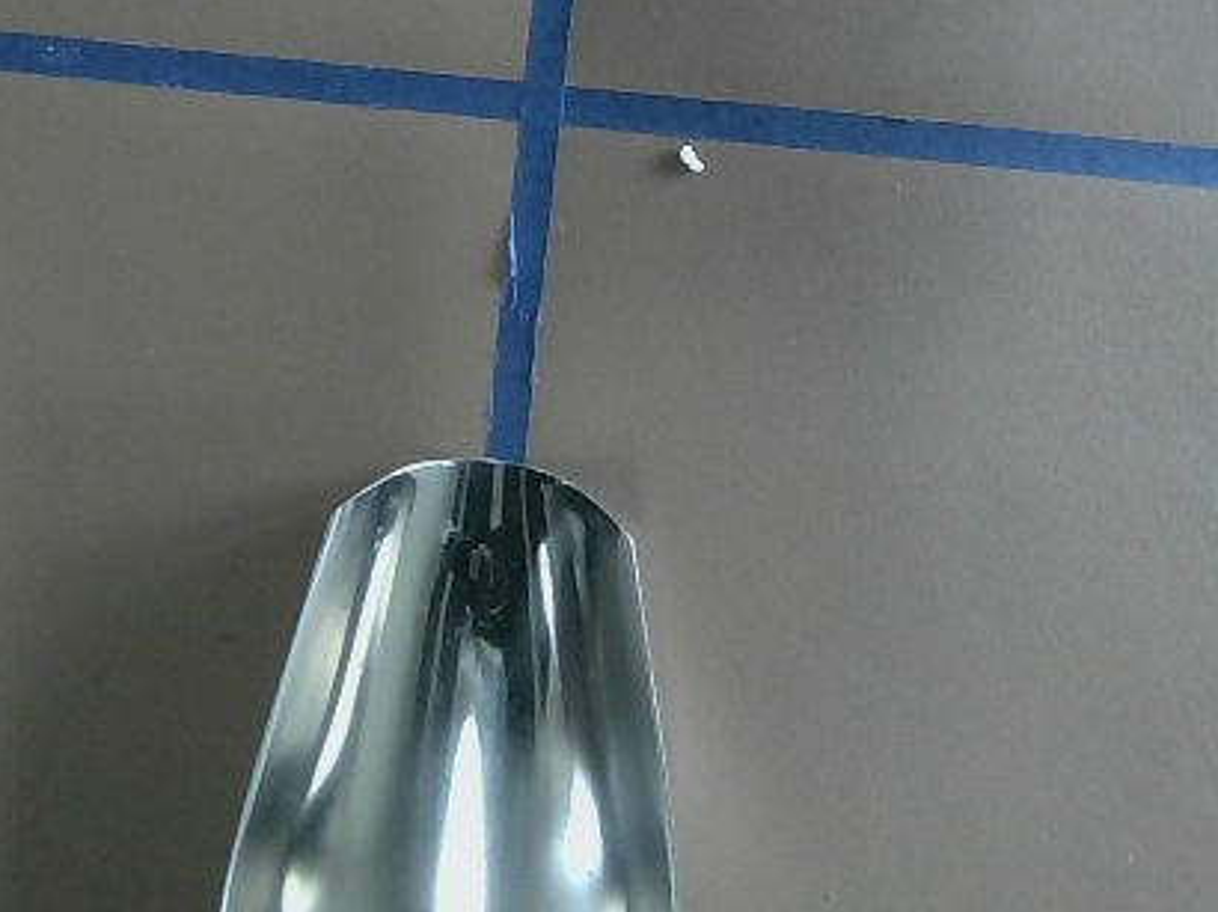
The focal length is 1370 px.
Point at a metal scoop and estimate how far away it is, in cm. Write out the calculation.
Location: (456, 815)
Edge pixels: (265, 735), (658, 735)
Size in the image = 658 - 265 = 393 px
Actual size ≈ 9.0 cm
Distance from the camera = focal length × actual size / size in the image = 1370 × 9.0 / 393 = 31.4 cm
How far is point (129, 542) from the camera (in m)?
0.335
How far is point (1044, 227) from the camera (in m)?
0.340
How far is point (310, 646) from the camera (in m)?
0.313
